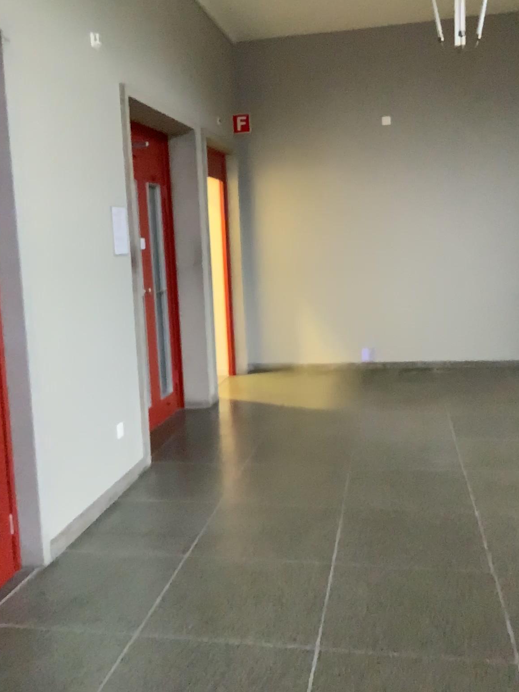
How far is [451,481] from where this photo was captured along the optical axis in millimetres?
4223

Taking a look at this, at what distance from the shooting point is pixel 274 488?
4.24m

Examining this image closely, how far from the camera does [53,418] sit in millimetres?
3528

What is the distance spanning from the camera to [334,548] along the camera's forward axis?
134 inches

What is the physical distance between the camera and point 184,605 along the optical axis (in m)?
2.93

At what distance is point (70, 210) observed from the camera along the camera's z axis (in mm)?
3731

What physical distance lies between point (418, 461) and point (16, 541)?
250 centimetres

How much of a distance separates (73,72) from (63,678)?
2902mm

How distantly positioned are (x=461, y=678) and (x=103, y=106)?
347cm

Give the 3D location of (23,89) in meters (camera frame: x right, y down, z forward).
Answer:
(-1.08, -1.17, 3.20)

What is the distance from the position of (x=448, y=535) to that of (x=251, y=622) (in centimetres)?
119

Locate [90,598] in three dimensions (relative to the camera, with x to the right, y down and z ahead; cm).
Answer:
(-70, 104, 301)

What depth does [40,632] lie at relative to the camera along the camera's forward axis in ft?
9.10

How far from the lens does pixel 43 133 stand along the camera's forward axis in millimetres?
3409

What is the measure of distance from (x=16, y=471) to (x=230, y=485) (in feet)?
4.74

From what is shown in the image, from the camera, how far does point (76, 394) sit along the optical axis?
12.6 ft

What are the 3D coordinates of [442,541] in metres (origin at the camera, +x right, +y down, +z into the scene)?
(0.86, 0.92, 3.44)

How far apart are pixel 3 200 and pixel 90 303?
1.08 meters
